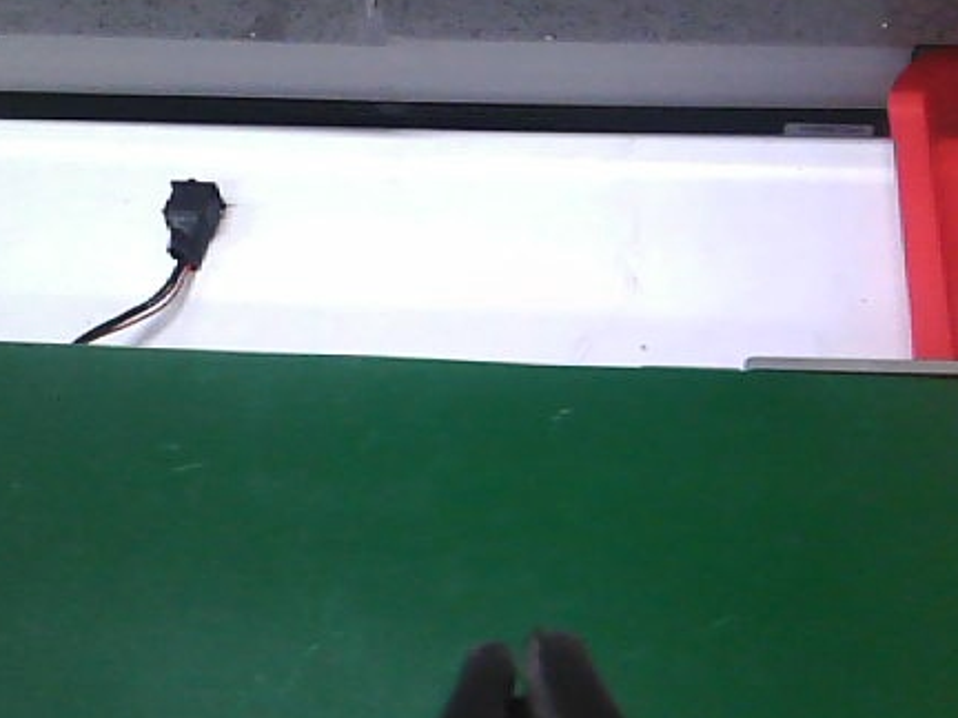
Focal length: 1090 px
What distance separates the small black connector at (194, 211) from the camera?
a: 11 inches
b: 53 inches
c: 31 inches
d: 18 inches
d: 18 inches
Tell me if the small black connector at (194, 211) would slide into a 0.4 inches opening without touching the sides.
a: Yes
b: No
b: No
